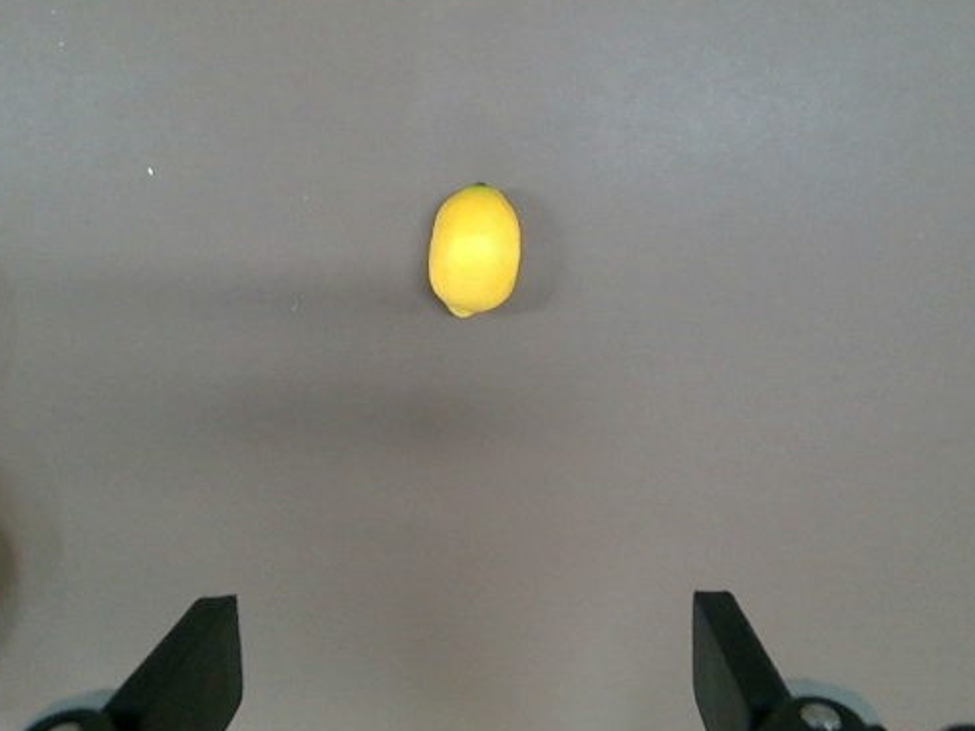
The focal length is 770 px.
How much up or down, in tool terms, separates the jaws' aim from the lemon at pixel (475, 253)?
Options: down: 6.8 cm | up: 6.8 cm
up: 6.8 cm
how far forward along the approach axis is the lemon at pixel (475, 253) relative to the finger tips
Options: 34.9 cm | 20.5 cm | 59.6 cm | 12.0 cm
34.9 cm
